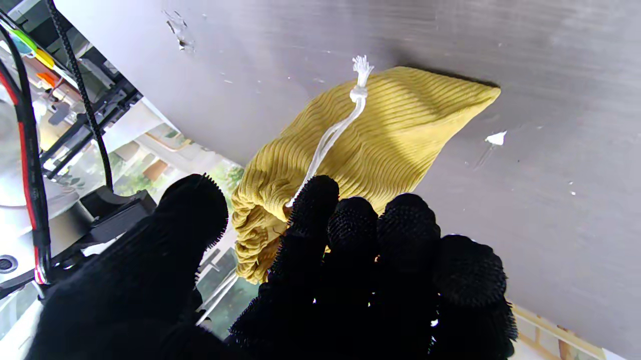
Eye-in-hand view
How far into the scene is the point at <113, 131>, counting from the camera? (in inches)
41.5 inches
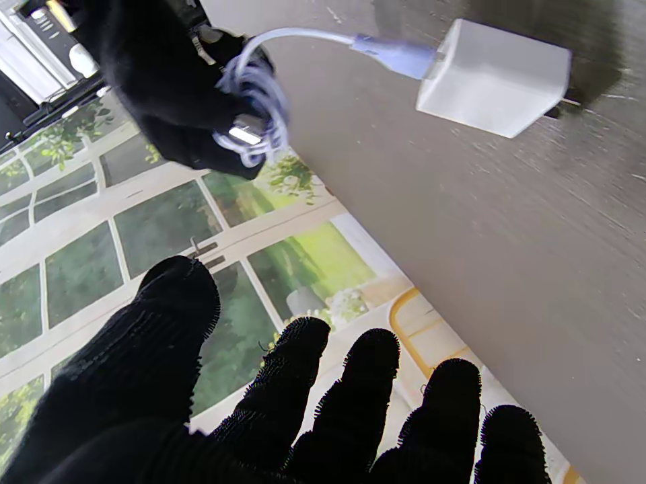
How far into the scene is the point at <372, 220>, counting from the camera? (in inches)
22.3 inches
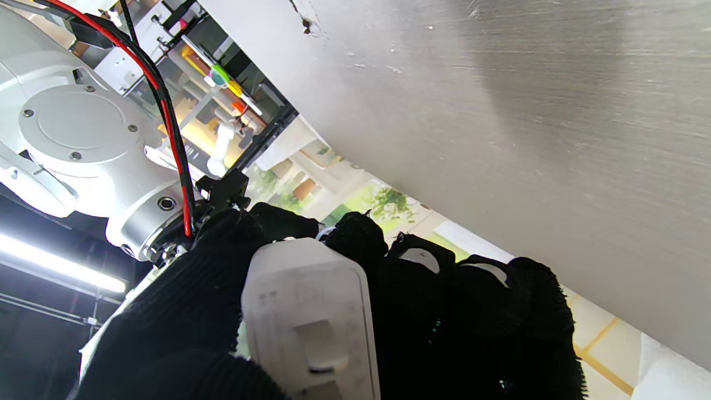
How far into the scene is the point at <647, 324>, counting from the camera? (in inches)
13.6 inches
